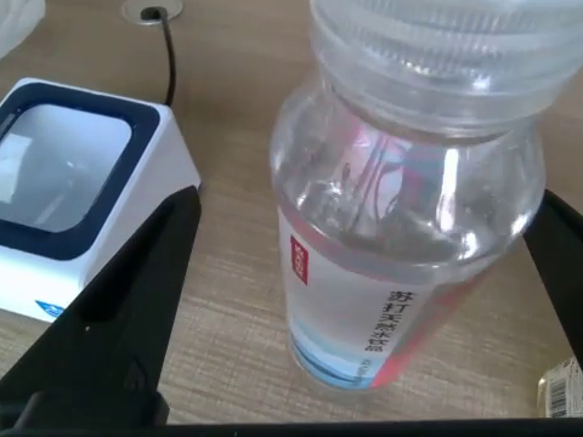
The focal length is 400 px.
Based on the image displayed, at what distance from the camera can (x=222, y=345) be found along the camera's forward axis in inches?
8.07

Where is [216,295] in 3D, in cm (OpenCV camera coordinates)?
(-4.0, 4.2, 22.0)

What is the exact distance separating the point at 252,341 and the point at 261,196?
0.302ft

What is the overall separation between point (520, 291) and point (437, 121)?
0.193 metres

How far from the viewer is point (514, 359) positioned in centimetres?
20.0

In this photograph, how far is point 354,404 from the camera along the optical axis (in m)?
0.191

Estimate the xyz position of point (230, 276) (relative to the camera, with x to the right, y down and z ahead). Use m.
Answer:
(-0.034, 0.032, 0.226)

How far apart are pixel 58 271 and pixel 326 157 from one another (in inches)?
5.94

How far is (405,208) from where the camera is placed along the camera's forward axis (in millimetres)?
81

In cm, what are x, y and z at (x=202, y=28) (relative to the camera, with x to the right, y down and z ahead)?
(-7.6, -16.4, 34.6)

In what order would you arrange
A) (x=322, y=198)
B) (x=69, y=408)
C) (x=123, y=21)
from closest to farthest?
(x=69, y=408)
(x=322, y=198)
(x=123, y=21)

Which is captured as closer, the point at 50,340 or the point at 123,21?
the point at 50,340

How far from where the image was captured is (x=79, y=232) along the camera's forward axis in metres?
0.191

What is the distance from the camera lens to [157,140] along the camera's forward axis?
0.221 metres

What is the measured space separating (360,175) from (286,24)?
0.314 metres

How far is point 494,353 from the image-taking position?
0.659 ft

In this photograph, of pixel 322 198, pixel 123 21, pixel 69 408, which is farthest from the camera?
pixel 123 21

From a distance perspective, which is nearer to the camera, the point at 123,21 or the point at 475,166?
the point at 475,166

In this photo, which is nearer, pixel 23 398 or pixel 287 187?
pixel 23 398

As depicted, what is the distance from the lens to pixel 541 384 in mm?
196

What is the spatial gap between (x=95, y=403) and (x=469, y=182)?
7.8cm

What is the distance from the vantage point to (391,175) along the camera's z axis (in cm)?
7.9

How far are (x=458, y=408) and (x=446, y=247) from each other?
14.4 cm
